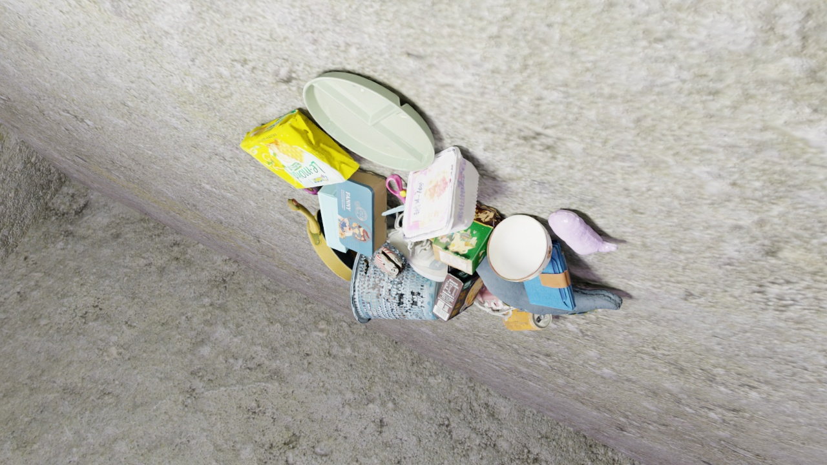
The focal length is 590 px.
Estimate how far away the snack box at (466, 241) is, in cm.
108.4
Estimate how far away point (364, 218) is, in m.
1.148
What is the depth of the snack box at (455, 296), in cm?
124.8
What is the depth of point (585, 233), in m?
0.913
